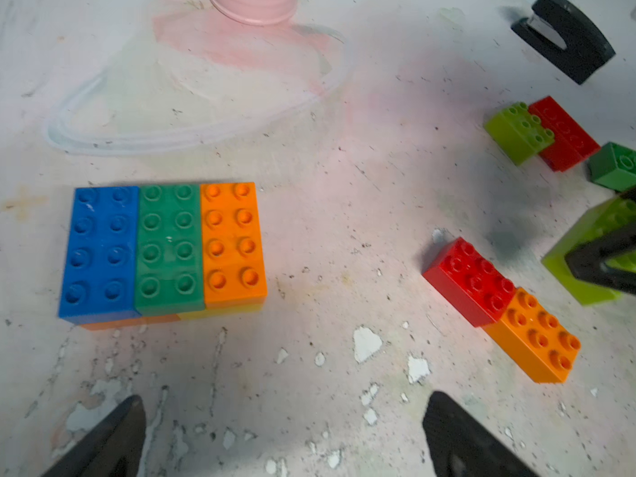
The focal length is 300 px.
(1) If I crop a thin strip at a time from the left side, which of the orange brick near (233, 268) or the block near (465, 278) stays in the picture longer?
Solution: the block
(2) Which arrow key, left or right, moves a cursor on this image from the orange brick near (233, 268) toward the blue brick near (101, 248)?
Solution: left
(3) Which edge of the image, left or right, should be trimmed inward to remove the block near (465, 278) while keeping the blue brick near (101, 248)?
Solution: right
